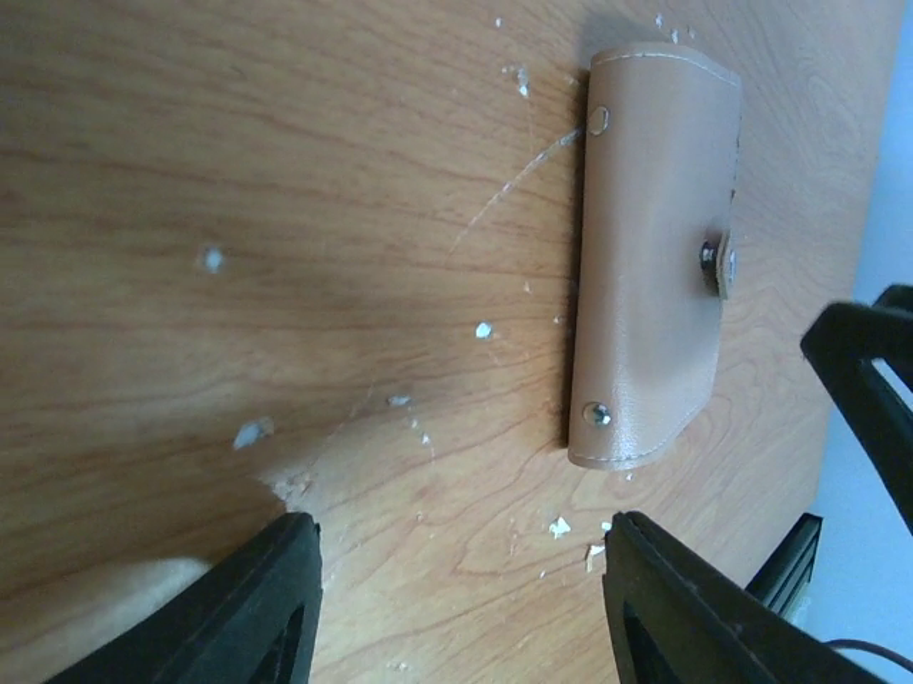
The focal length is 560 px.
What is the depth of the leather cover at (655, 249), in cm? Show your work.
Real span ≈ 10.4 cm
Opposite edges: (643, 463), (668, 45)
Span in pixels = √((668 - 643)² + (463 - 45)²) = 419 px
Depth = focal length × real span / span in pixels = 560 × 10.4 / 419 = 13.9 cm
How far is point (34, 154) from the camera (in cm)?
6.2
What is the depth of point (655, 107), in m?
0.13
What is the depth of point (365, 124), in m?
0.09
